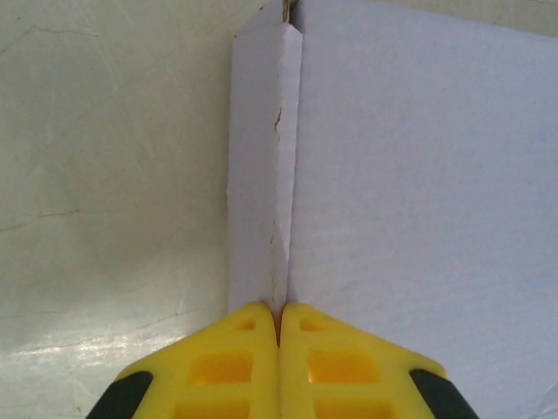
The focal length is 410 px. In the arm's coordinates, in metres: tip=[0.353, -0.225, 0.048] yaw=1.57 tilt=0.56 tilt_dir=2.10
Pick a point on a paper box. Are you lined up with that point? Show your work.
Paper box: at (448, 195)
Spot straight below the gripper: (241, 290)
Gap right in the picture ≈ 0.051 m
Gap up in the picture ≈ 0.026 m
Picture right, in the arm's axes = (cos(yaw), sin(yaw)) = (cos(1.57), sin(1.57)) = (0.001, 1.000)
Picture up, in the arm's axes = (-sin(yaw), cos(yaw)) = (-1.000, 0.001)
Move = gap right * picture right + gap up * picture up = 0.051 * (0.001, 1.000) + 0.026 * (-1.000, 0.001) = (-0.026, 0.051) m
Goal = tip + move = (0.353, -0.225) + (-0.026, 0.051) = (0.327, -0.174) m
Distance to move = sqrt((-0.026)^2 + 0.051^2) = 0.057 m
Lined up (within 0.02 m)? 0.057 >= 0.02, so no
